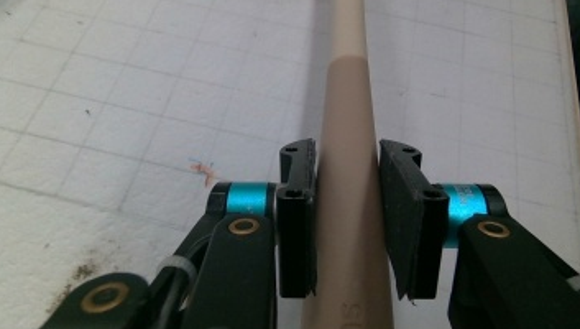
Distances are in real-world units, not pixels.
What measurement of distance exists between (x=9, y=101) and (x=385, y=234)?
0.15 meters

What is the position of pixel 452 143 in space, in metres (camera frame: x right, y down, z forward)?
(0.067, -0.008, 0.142)

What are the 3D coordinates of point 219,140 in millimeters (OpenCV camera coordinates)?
(-27, -9, 141)

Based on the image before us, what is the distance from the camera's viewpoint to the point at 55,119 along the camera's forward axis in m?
0.14

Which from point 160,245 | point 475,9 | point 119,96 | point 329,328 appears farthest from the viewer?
point 475,9

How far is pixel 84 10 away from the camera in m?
0.16

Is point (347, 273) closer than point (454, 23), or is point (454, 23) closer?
point (347, 273)

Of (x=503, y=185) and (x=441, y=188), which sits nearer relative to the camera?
(x=441, y=188)

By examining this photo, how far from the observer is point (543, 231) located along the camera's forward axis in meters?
0.13

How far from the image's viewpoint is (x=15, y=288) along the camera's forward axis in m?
0.12

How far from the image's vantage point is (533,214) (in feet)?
0.43

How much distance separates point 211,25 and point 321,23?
0.165 feet

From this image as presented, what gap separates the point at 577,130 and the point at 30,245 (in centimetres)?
21.6

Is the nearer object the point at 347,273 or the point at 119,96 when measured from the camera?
the point at 347,273

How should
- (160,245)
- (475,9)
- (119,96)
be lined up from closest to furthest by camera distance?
(160,245)
(119,96)
(475,9)

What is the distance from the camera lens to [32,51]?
0.15 meters

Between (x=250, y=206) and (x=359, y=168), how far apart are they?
0.098 ft

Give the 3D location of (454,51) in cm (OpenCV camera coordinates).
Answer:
(7.6, -5.2, 15.9)

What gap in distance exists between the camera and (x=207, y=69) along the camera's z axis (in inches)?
6.03

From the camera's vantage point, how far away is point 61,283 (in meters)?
0.12

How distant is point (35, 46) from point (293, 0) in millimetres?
114

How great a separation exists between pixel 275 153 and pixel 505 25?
13.1cm

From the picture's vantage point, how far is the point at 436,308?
0.380ft
